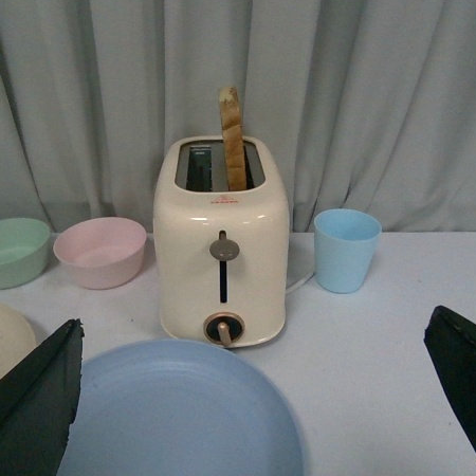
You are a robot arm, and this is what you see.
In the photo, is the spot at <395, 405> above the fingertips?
No
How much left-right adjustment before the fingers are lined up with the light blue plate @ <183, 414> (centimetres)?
Left: 2.6 centimetres
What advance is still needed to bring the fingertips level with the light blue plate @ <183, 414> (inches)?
6.3 inches
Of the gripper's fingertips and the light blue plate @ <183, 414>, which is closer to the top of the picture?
The gripper's fingertips
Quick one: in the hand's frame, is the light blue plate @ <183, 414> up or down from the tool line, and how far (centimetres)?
Down: 25.4 centimetres
